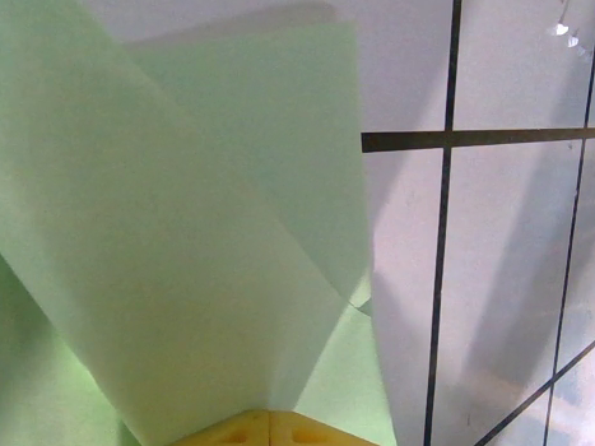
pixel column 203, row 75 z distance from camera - 75 mm
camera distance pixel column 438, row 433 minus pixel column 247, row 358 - 62 mm
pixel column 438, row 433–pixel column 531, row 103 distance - 102 mm
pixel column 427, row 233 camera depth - 126 mm
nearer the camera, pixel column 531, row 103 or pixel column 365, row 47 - pixel column 365, row 47
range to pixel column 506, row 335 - 172 mm
